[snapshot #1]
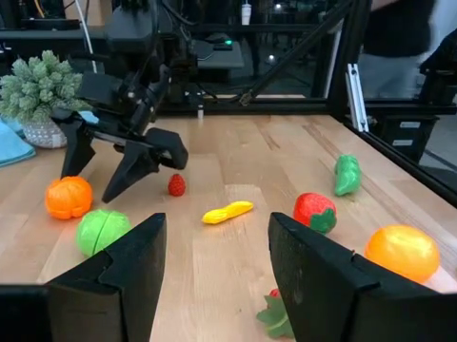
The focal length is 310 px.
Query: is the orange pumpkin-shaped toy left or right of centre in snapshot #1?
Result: left
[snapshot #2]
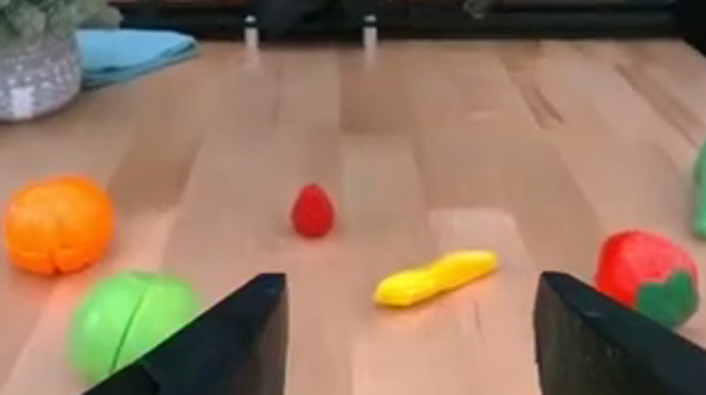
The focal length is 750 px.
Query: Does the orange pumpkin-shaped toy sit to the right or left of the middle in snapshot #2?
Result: left
